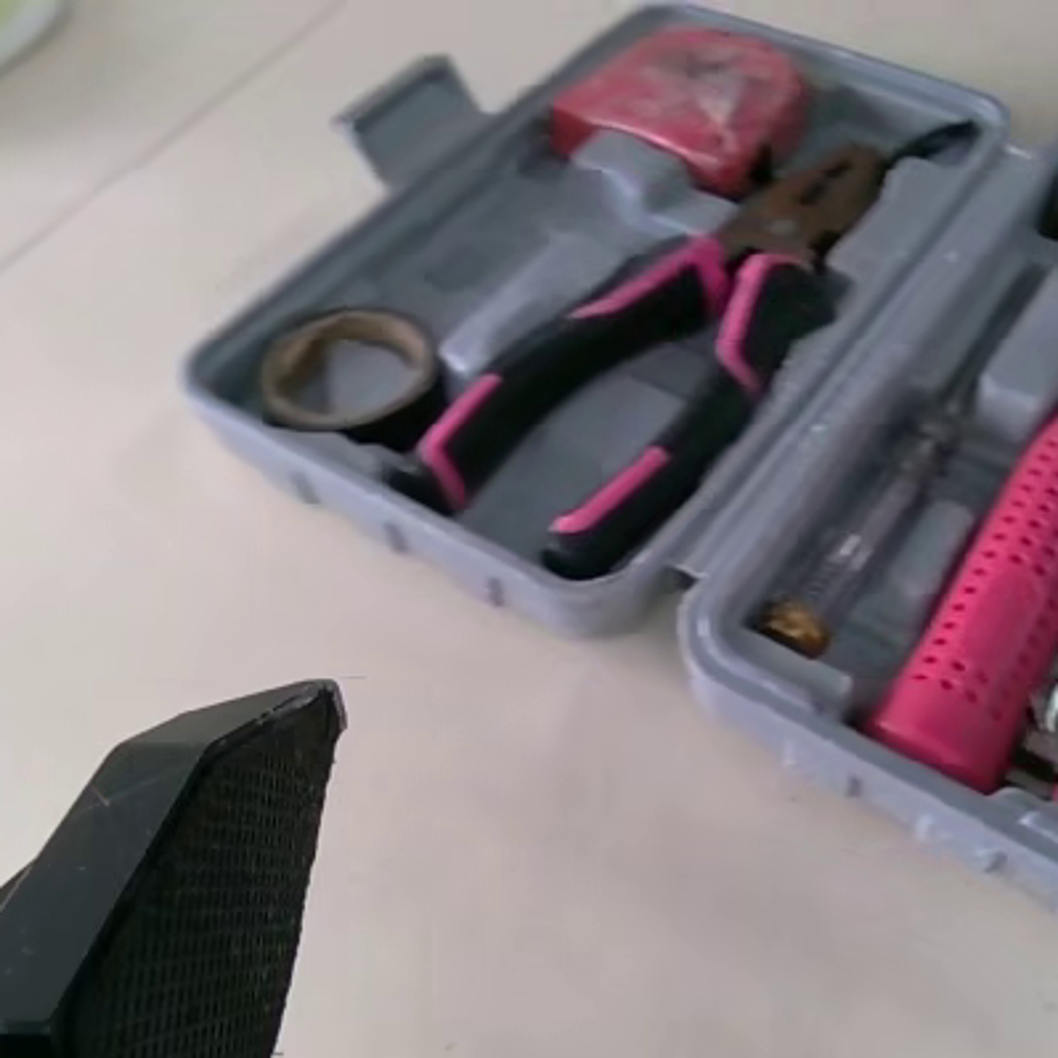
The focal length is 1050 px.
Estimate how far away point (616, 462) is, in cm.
22.5
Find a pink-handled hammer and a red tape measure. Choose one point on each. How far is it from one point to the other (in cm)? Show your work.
Pink-handled hammer: at (1027, 571), depth ≈ 19.3 cm
Red tape measure: at (682, 94), depth ≈ 28.0 cm
Gap across the image ≈ 14.5 cm
Depth gap = 28.0 - 19.3 = 8.7 cm
Total distance = √(gap across the image² + depth gap²) = √(14.5² + 8.7²) = 16.9 cm
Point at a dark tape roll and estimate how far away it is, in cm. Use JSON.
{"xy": [353, 367], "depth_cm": 24.3}
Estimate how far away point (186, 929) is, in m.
0.069
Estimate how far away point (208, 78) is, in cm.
33.4
